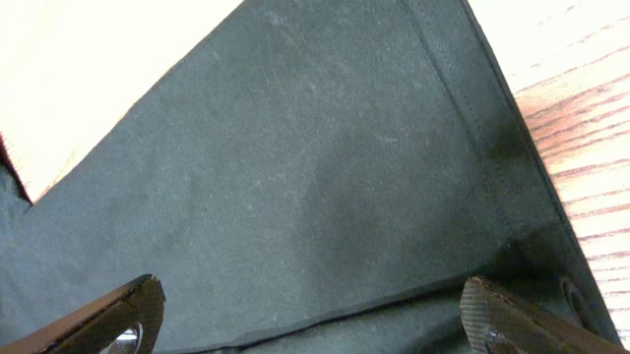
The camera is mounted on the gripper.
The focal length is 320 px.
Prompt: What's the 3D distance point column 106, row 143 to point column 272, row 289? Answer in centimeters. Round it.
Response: 16

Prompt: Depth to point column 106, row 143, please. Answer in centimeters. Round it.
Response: 24

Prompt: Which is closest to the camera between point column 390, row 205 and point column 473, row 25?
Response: point column 473, row 25

